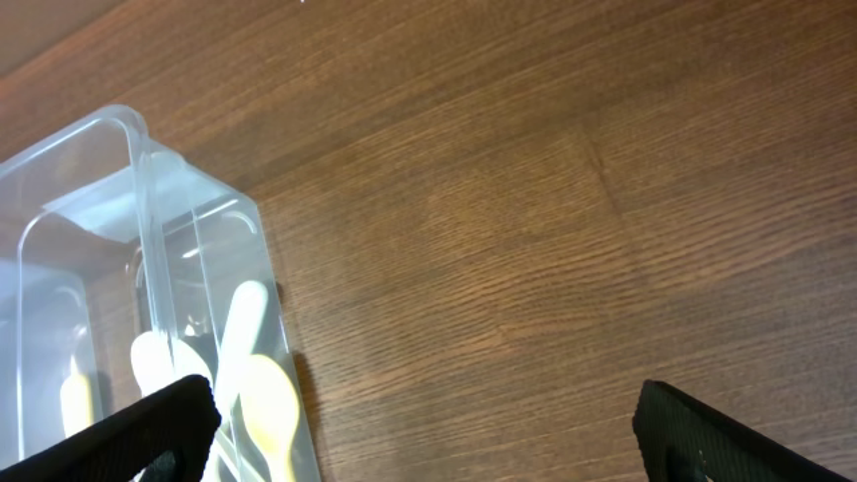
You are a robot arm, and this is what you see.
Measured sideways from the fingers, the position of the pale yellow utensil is 8.7 cm left.
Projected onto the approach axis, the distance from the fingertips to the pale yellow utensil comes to 10.9 cm.
